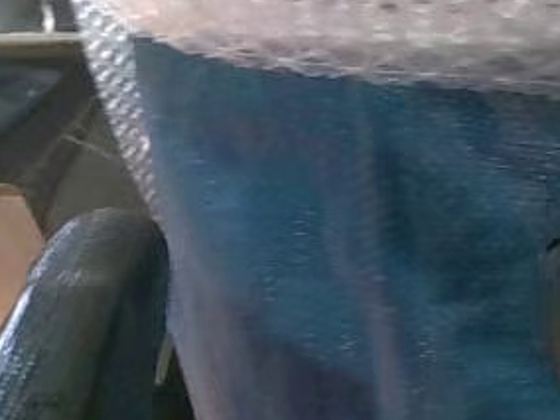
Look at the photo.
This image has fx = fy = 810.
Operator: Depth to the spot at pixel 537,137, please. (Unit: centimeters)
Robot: 19 cm.
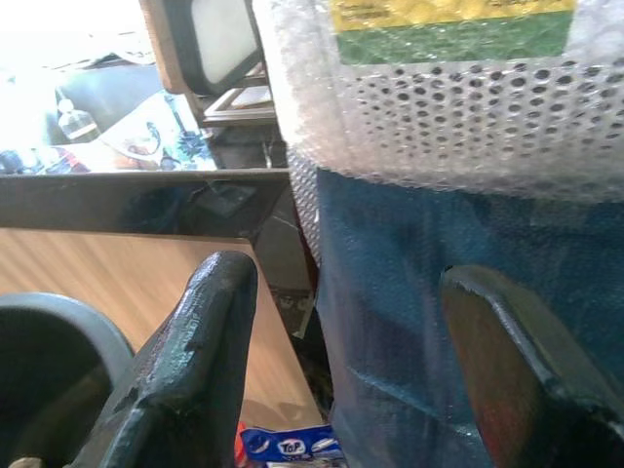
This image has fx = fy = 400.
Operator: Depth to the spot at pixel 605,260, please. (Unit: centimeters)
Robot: 20 cm.
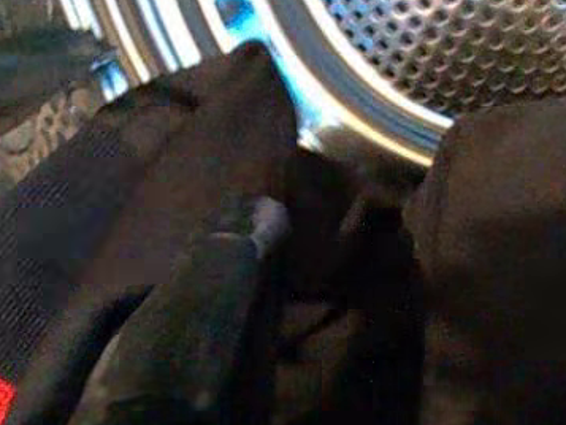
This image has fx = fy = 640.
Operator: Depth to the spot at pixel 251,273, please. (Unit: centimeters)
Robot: 7 cm.
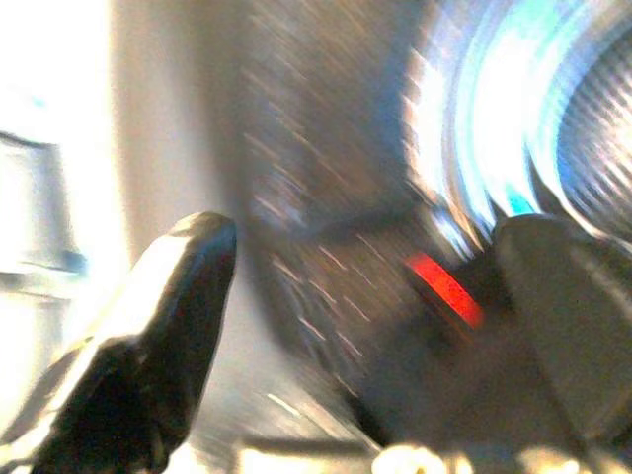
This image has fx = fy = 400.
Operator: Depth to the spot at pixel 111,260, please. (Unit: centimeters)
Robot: 22 cm.
